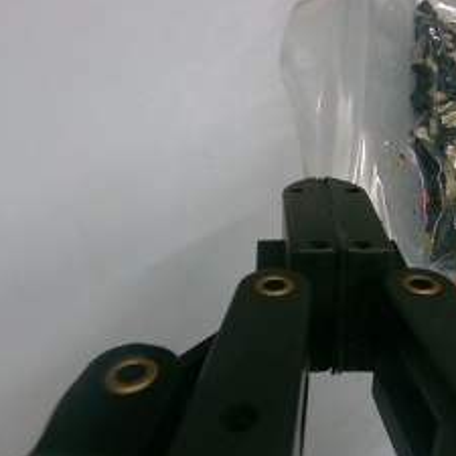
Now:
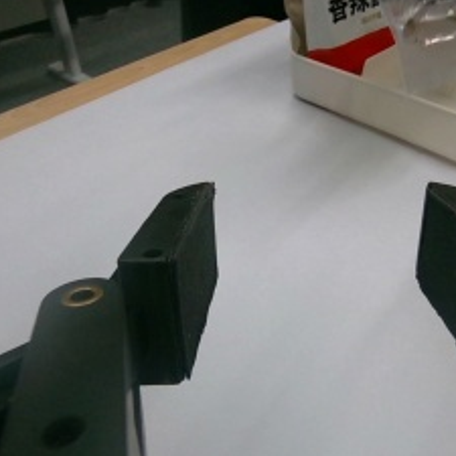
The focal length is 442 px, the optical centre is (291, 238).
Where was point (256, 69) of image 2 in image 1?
out of view
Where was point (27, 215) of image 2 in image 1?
[176, 22]
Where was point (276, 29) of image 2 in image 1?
out of view
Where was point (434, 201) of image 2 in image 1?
on the gripper
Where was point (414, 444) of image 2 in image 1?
out of view
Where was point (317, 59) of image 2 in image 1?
out of view
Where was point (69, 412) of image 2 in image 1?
on the gripper
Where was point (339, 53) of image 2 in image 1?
out of view
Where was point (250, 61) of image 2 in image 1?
out of view
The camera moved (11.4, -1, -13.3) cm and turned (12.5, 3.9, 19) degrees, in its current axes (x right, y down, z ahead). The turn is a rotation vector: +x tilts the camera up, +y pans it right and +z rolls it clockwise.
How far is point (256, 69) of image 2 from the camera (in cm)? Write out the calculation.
Same point in image 1: out of view, so can't triangulate
Depth by eye ≈ 51.8 cm
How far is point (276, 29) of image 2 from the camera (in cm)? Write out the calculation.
Same point in image 1: out of view, so can't triangulate
Depth by eye ≈ 61.8 cm
